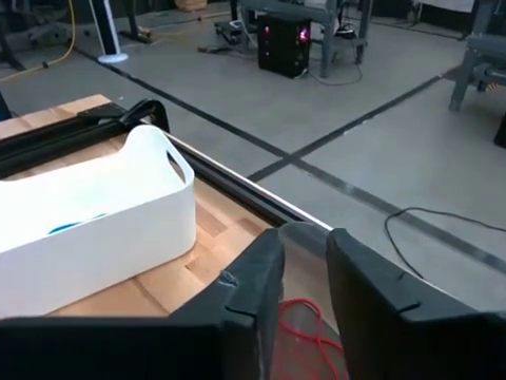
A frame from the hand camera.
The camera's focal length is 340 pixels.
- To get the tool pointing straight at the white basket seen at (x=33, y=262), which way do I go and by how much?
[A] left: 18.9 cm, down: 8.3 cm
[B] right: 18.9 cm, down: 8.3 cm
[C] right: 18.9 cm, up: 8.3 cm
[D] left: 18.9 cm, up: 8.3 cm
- [A]
